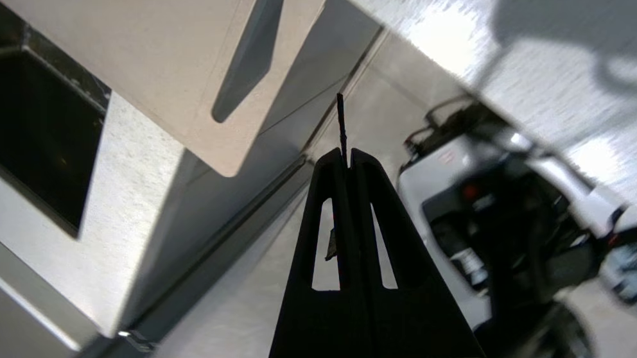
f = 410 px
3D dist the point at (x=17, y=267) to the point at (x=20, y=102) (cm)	32.0
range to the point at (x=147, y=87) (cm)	39.7
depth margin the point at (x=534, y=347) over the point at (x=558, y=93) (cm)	40.1
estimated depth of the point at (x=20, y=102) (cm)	79.2
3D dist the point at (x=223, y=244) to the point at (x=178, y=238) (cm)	34.5
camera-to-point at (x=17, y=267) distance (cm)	75.6
